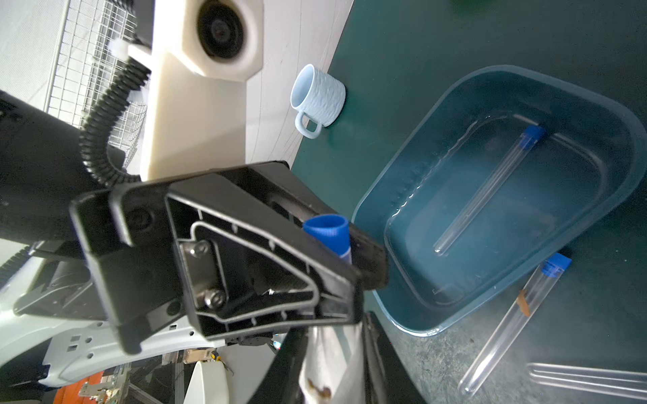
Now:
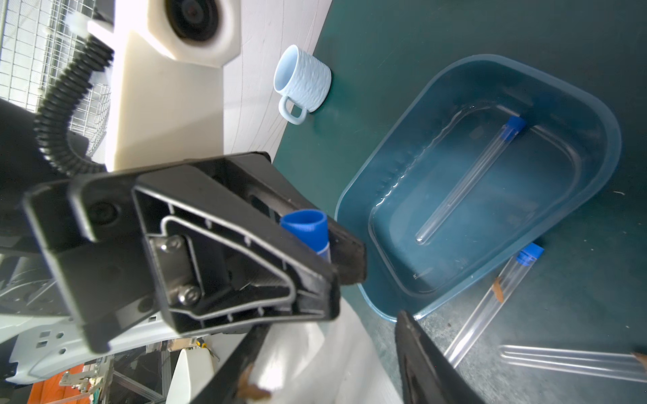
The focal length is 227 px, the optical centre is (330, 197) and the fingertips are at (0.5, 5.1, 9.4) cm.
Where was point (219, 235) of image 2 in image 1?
[245, 239]
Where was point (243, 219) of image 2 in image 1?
[267, 223]
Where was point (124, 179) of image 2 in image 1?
[158, 188]
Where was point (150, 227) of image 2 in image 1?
[180, 232]
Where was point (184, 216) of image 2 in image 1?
[211, 221]
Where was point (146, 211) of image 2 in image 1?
[177, 217]
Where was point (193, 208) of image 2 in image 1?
[220, 213]
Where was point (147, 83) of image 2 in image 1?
[179, 98]
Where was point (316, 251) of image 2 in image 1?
[339, 254]
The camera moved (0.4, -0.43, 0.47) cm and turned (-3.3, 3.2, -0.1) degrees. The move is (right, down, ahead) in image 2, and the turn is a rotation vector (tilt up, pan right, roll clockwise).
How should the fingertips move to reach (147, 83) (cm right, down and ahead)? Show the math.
Same point in image 1: (179, 98)
Lens distortion: small, but non-square pixels can throw off triangulation
Estimated depth ≈ 9.7 cm
Right of the camera ≈ -7.9 cm
Down from the camera ≈ -4.6 cm
From the fingertips = (right, down, depth) - fingertips = (-7.9, -4.6, 9.7) - (0.5, 5.1, 9.4) = (-8.4, -9.7, 0.3) cm
Would closing now pinch that exact spot? no
